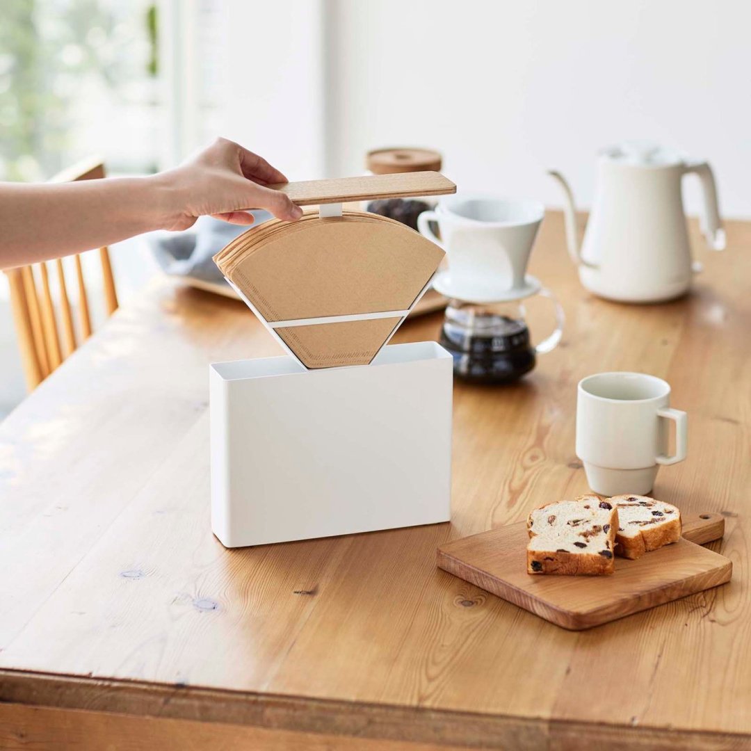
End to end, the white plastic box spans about 0.2 m.
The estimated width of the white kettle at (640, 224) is 0.2 m.
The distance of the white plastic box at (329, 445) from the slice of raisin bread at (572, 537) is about 0.2 m.
